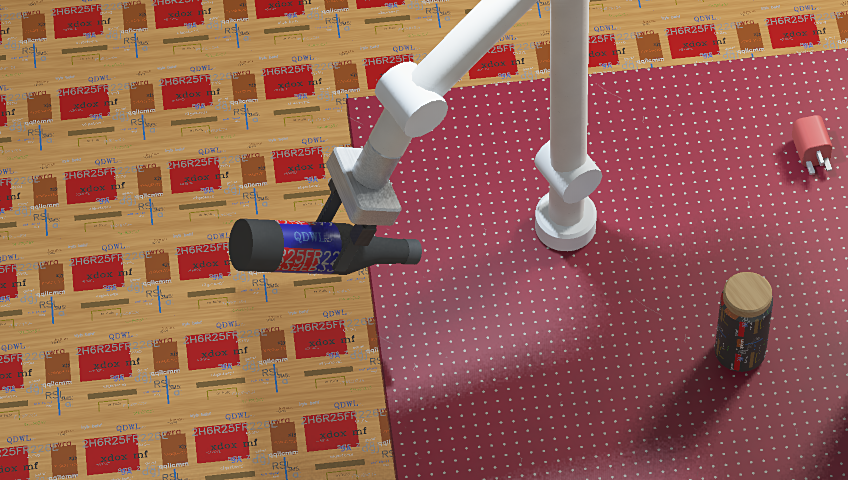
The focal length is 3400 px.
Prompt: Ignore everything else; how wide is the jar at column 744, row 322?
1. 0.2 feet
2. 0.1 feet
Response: 1

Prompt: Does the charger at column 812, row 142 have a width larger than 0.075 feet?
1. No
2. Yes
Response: 2

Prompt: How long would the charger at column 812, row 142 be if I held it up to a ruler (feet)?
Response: 0.2 feet

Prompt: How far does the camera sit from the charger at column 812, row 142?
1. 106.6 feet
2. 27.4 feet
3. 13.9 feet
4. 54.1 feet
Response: 3

